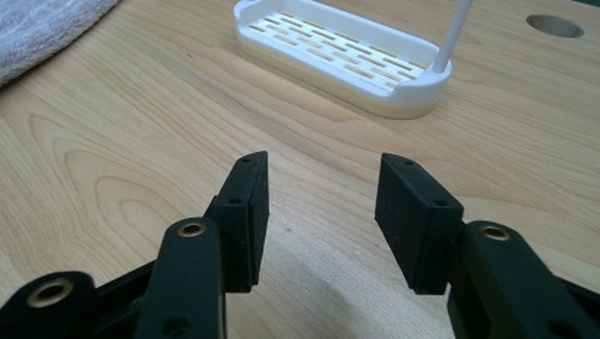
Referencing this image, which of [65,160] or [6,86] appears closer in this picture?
[65,160]

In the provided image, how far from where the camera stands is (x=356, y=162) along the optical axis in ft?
0.58

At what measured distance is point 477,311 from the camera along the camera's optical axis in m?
0.06

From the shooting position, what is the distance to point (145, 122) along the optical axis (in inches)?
7.59

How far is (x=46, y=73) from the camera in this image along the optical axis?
0.22m

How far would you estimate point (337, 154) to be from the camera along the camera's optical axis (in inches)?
7.11

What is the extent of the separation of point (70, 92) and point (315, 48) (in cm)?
16.9

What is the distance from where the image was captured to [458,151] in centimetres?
18.6

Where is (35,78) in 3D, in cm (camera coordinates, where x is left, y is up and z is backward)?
(18.5, 6.4, -21.9)

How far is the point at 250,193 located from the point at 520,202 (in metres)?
0.15

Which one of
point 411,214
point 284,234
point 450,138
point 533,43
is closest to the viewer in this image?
point 411,214

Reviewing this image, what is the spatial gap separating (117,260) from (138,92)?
4.82 inches

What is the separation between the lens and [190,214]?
151 mm

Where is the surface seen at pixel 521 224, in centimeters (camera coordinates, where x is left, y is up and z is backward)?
(-10.8, -2.7, -15.5)

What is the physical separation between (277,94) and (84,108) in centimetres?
12.3

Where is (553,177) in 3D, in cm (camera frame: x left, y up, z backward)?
(-14.1, -0.4, -17.6)

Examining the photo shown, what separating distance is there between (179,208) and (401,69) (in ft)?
0.55

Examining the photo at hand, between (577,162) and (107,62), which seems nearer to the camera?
(577,162)

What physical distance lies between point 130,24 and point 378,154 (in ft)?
0.80

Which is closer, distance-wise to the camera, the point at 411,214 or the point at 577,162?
the point at 411,214

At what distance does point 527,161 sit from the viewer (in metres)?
0.18

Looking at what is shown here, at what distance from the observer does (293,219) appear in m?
0.15

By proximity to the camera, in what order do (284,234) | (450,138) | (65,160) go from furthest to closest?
1. (450,138)
2. (65,160)
3. (284,234)
